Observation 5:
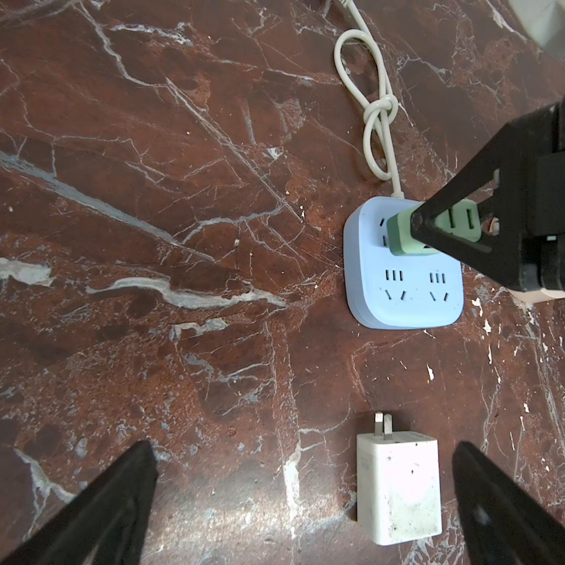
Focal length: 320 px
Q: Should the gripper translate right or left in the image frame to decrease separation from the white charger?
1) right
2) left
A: 1
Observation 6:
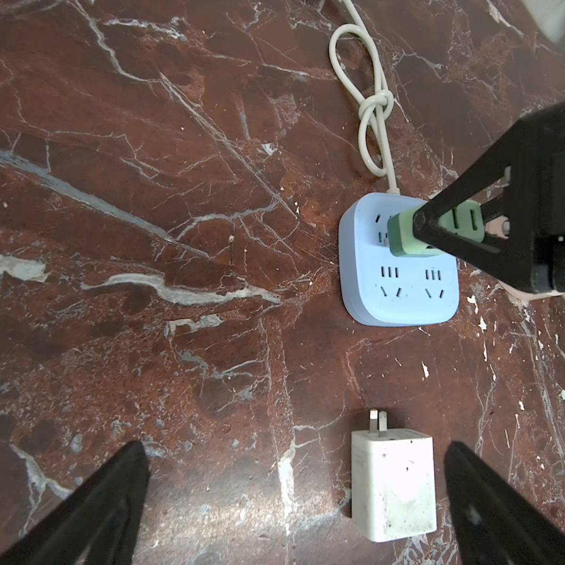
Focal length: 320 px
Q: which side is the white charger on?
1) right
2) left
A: 1
